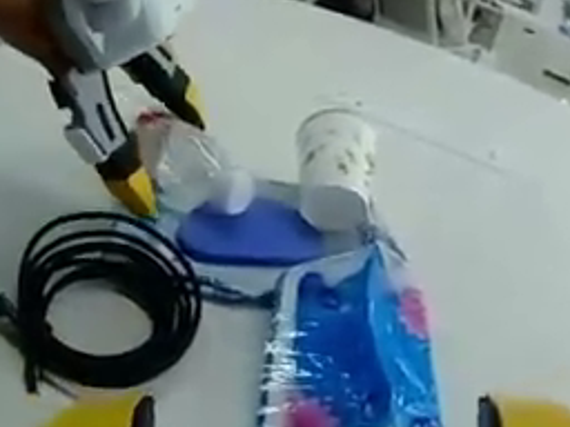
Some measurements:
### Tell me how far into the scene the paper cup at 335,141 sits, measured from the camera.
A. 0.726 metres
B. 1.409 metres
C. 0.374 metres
C.

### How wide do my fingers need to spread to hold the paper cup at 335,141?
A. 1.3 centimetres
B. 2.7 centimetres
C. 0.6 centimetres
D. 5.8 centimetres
D.

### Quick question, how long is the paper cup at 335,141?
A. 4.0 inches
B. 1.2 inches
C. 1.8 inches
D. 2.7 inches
A.

